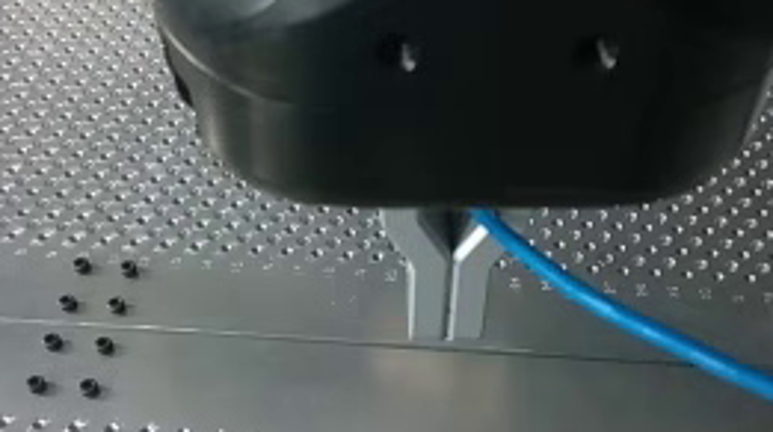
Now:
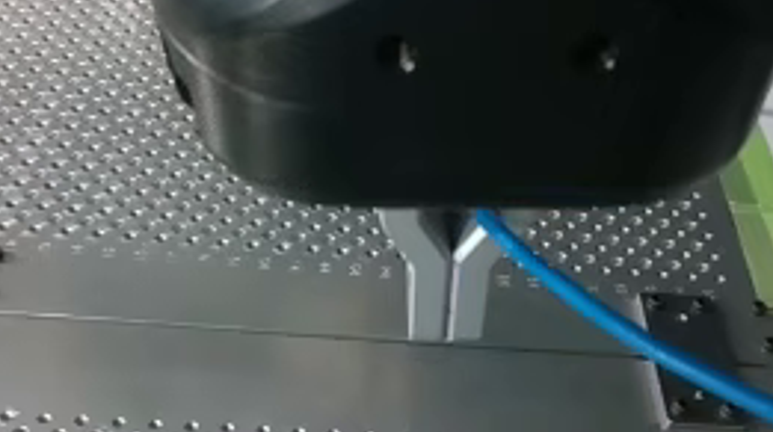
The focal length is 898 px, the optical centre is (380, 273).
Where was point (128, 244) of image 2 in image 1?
[256, 258]
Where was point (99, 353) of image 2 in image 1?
[233, 368]
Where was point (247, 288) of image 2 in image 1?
[375, 301]
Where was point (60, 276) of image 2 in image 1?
[192, 291]
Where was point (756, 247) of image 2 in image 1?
out of view
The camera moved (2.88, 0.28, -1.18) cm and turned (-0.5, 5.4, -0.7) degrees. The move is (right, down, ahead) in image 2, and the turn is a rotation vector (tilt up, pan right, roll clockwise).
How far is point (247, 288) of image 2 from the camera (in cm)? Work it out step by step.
Same point in image 1: (375, 301)
Lens distortion: small
Without the rotation = (375, 301) rotated by (0.5, -5.4, 0.7) degrees = (290, 293)
Shift in x = 290 − 247 = 43 px
Pixels from centre = 290 − 380 = -90 px
Depth = (focal length × move right − pixels from centre × move ahead) ÷ shift = (898 × 2.88 − (-90) × (-1.18)) ÷ 43 = (2586.24 − 106.2) ÷ 43 = 2480.04 ÷ 43 = 57.7 cm
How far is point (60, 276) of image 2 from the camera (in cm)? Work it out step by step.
Same point in image 1: (192, 291)
Lens distortion: small
Without the rotation = (192, 291) rotated by (0.5, -5.4, 0.7) degrees = (101, 281)
Shift in x = 101 − 60 = 41 px
Pixels from centre = 101 − 380 = -279 px
Depth = (focal length × move right − pixels from centre × move ahead) ÷ shift = (898 × 2.88 − (-279) × (-1.18)) ÷ 41 = (2586.24 − 329.22) ÷ 41 = 2257.02 ÷ 41 = 55.0 cm
